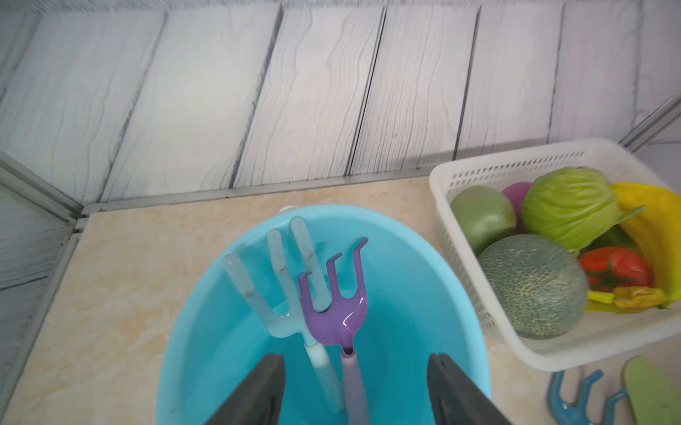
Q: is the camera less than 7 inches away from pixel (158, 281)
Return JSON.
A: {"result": false}
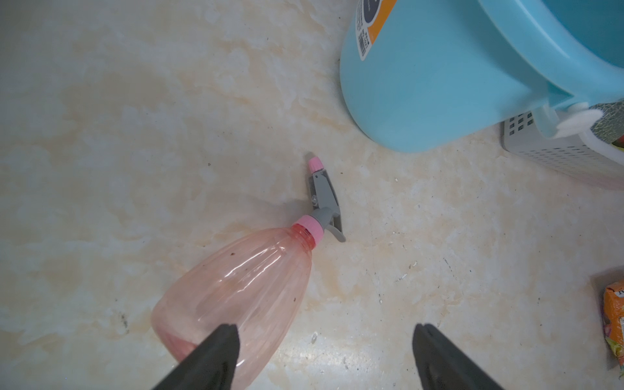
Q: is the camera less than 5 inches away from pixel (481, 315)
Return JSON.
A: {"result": false}
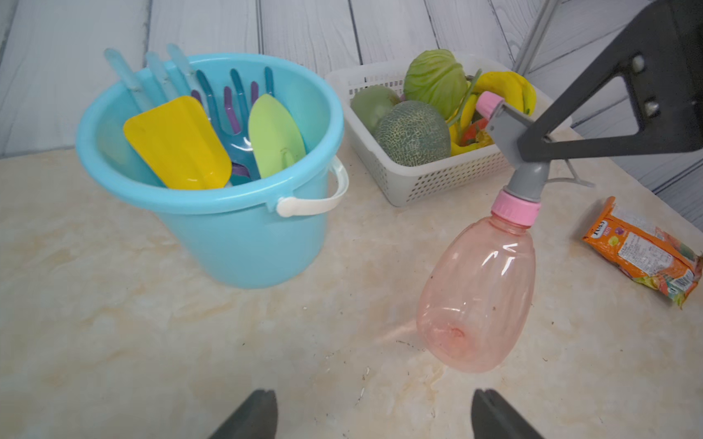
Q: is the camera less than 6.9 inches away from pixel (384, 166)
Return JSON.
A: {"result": false}
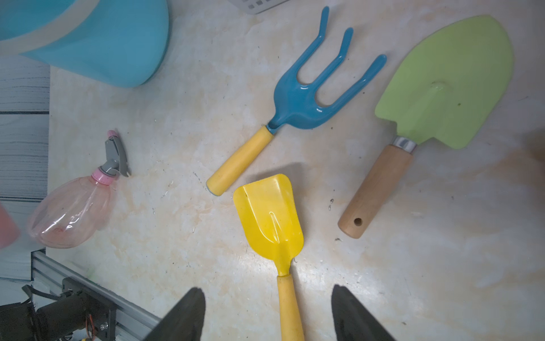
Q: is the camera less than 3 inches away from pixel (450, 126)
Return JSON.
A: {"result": false}
